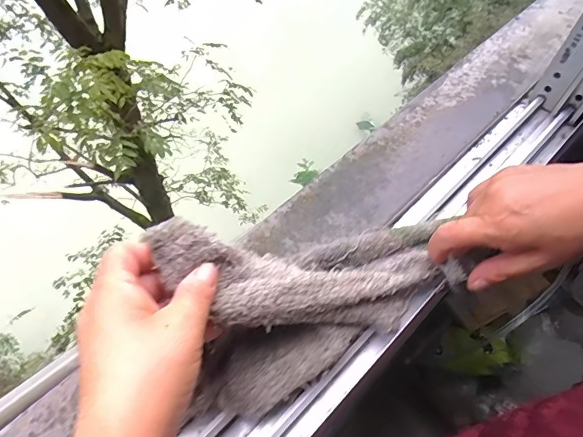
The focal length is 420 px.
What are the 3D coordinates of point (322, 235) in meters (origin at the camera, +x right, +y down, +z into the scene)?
(0.029, 0.016, 0.397)

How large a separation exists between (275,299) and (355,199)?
7.03 inches

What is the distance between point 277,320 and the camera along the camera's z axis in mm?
276

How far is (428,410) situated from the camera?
3.438 ft

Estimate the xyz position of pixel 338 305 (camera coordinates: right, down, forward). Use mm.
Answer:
(33, 61, 291)

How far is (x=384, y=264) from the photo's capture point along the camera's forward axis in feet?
1.097

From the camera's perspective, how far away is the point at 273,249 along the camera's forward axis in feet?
1.283

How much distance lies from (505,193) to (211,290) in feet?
0.686

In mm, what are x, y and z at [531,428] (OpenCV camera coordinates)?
(143, 125, 251)

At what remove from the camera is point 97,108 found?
2.270 m

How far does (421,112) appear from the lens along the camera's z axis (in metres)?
0.492

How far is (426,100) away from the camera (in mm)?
502

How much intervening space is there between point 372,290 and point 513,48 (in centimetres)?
44.4

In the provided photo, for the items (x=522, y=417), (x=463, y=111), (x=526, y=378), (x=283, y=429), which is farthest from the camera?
(x=526, y=378)

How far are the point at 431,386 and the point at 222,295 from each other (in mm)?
955

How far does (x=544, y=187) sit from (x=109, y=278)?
283 millimetres

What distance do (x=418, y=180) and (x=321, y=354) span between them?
9.01 inches

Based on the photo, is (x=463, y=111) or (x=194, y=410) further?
(x=463, y=111)

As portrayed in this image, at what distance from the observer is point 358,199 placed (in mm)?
418

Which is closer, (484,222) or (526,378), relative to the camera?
(484,222)

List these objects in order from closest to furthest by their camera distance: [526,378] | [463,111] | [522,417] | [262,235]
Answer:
[522,417]
[262,235]
[463,111]
[526,378]

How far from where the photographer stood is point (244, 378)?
0.287 metres
